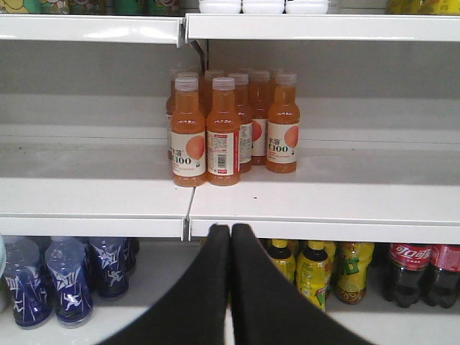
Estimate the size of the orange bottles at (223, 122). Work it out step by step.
Real size ≈ 20.0 cm
Edge pixels: (223, 76), (223, 185)
Apparent size = 185 - 76 = 109 px
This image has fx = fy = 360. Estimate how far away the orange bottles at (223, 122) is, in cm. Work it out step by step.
Distance from the camera = focal length · real size / apparent size = 360 · 20.0 / 109 = 66.1 cm
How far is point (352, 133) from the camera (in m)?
0.865
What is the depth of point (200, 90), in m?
0.661
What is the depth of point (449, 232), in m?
0.557
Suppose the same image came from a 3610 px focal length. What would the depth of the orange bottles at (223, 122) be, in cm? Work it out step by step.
Distance from the camera = focal length · real size / apparent size = 3610 · 20.0 / 109 = 662.4 cm
